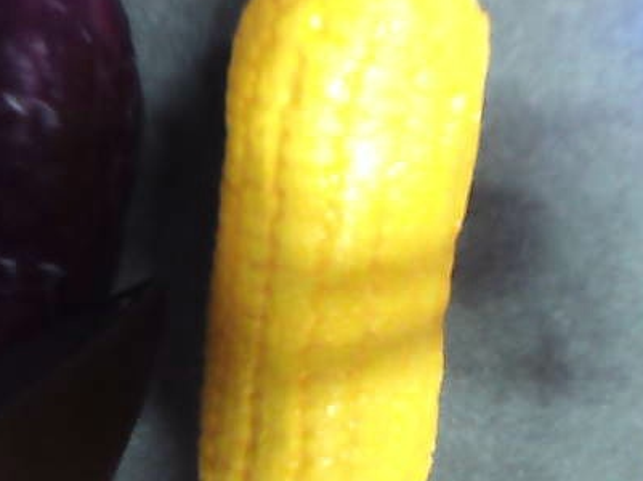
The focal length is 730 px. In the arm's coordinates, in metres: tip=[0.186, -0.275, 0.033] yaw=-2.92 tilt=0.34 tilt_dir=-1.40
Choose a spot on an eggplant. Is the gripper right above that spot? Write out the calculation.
Eggplant: at (0, 167)
Going straight down, the gripper lands at: (412, 297)
Offset right in the picture ≈ -0.066 m
Offset up in the picture ≈ 0.025 m
Picture right, in the arm's axes = (cos(yaw), sin(yaw)) = (cos(-2.92), sin(-2.92)) = (-0.976, -0.220)
Picture up, in the arm's axes = (-sin(yaw), cos(yaw)) = (0.220, -0.976)
Move = offset right × picture right + offset up × picture up = -0.066 × (-0.976, -0.220) + 0.025 × (0.220, -0.976) = (0.070, -0.010) m
Target = tip + move = (0.186, -0.275) + (0.070, -0.010) = (0.256, -0.285) m
Distance to move = √(0.070² + (-0.010)²) = 0.071 m
Lined up (within 0.02 m)? 0.071 ≥ 0.02, so no
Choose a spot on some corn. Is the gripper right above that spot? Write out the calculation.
Corn: at (339, 230)
Going straight down, the gripper lands at: (412, 297)
Offset right in the picture ≈ -0.011 m
Offset up in the picture ≈ 0.015 m
Picture right, in the arm's axes = (cos(yaw), sin(yaw)) = (cos(-2.92), sin(-2.92)) = (-0.976, -0.220)
Picture up, in the arm's axes = (-sin(yaw), cos(yaw)) = (0.220, -0.976)
Move = offset right × picture right + offset up × picture up = -0.011 × (-0.976, -0.220) + 0.015 × (0.220, -0.976) = (0.014, -0.012) m
Target = tip + move = (0.186, -0.275) + (0.014, -0.012) = (0.200, -0.287) m
Distance to move = √(0.014² + (-0.012)²) = 0.018 m
Lined up (within 0.02 m)? 0.018 < 0.02, so yes
